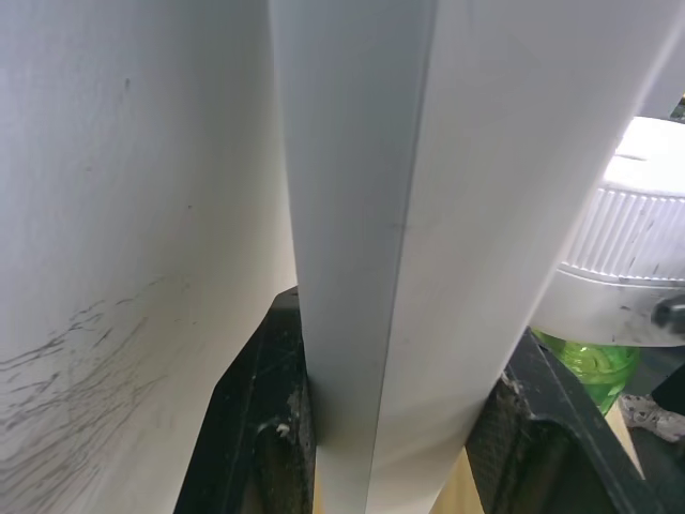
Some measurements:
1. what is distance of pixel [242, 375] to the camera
I'd say 6 cm.
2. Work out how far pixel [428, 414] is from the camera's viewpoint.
Its depth is about 6 cm.
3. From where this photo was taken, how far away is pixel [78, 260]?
Approximately 7 cm.
